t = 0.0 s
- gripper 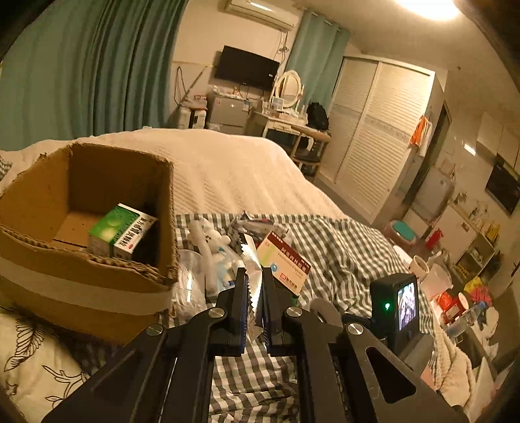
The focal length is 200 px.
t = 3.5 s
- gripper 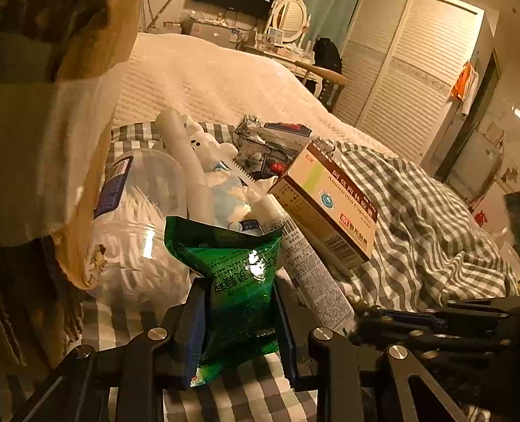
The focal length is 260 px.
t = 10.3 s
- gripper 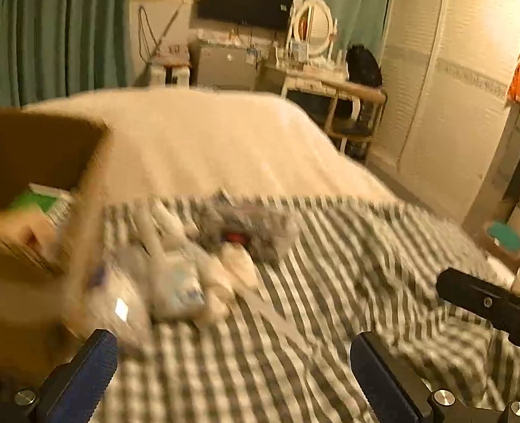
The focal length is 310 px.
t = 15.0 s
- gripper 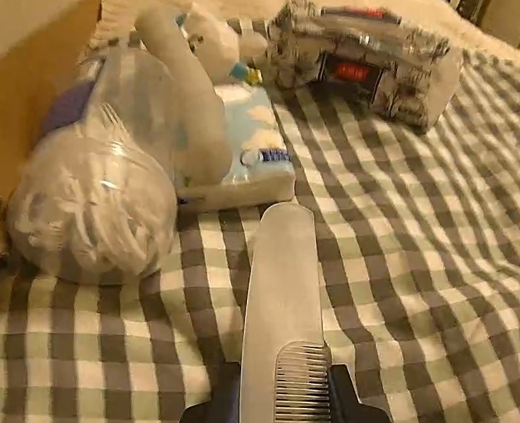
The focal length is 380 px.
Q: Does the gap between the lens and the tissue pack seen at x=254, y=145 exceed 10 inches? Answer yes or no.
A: no
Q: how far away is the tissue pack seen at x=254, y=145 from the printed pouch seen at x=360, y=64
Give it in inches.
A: around 4.0 inches
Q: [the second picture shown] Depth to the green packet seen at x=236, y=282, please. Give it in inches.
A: around 4.2 inches
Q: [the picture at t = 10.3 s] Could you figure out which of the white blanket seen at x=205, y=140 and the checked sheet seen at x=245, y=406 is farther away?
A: the white blanket
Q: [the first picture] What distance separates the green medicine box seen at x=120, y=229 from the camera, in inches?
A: around 8.6 inches
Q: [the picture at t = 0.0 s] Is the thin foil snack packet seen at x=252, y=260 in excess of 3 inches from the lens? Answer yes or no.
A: yes
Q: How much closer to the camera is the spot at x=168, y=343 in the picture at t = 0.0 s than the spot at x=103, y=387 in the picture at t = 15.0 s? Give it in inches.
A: 1.9 inches
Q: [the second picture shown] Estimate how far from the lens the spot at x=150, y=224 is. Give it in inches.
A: around 5.2 inches
